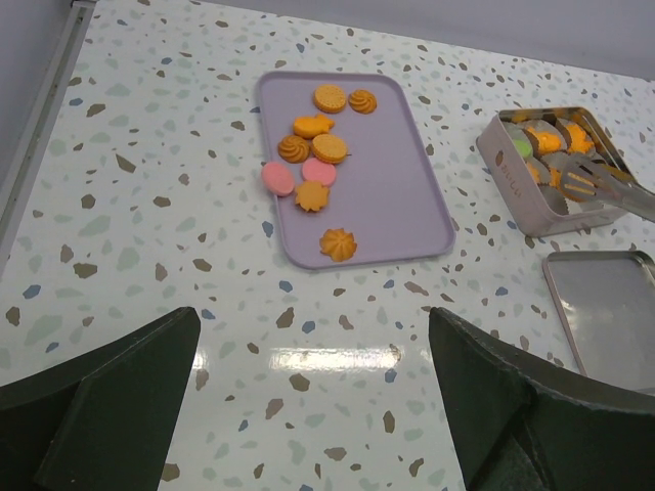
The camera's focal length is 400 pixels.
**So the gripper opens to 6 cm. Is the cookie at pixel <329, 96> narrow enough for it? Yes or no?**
Yes.

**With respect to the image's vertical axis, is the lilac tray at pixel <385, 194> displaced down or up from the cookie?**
Down.

